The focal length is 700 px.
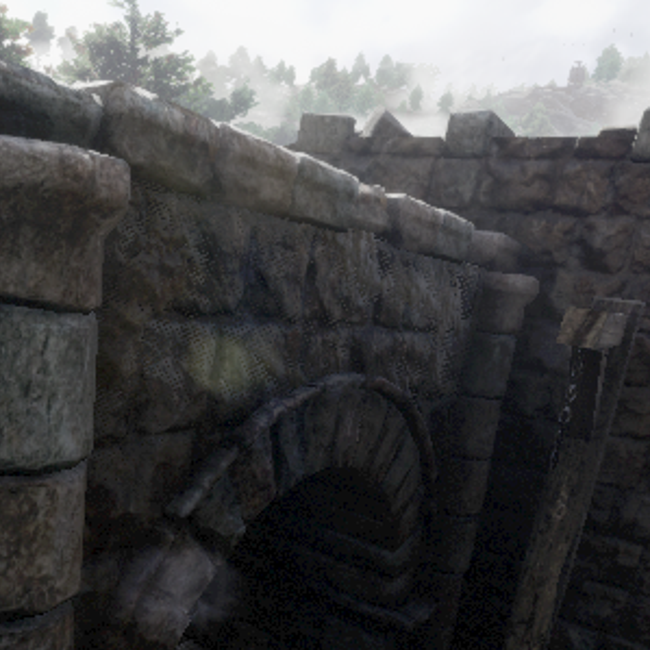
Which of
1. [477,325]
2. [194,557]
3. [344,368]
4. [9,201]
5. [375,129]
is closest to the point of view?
[9,201]

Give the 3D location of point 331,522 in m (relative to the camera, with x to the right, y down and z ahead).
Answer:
(0.05, 1.61, 5.54)

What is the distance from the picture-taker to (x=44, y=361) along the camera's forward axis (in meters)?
2.00

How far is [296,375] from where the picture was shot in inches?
144

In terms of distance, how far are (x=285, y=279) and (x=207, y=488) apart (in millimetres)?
1090

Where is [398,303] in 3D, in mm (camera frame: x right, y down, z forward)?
(435, -104, 4598)

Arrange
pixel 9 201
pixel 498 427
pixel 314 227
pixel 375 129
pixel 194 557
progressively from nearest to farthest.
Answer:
pixel 9 201 < pixel 194 557 < pixel 314 227 < pixel 498 427 < pixel 375 129

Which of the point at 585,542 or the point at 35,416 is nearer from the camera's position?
the point at 35,416

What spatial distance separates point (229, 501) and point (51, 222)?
1.78 m

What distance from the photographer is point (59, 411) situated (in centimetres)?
207

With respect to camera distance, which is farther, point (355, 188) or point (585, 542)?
point (585, 542)

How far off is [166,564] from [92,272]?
1.49 metres

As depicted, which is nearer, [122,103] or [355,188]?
[122,103]

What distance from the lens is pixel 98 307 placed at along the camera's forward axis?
2.44 meters

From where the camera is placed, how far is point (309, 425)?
3.88 m

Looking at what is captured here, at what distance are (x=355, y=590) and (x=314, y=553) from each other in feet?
1.51

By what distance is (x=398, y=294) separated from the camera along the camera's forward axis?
456 centimetres

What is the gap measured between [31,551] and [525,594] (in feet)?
13.3

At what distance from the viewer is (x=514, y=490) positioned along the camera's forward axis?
6295 mm

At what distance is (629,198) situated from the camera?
19.7ft

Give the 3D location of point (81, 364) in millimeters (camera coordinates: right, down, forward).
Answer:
(-769, 121, 2125)

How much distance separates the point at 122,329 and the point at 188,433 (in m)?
0.67

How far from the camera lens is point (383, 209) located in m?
4.26
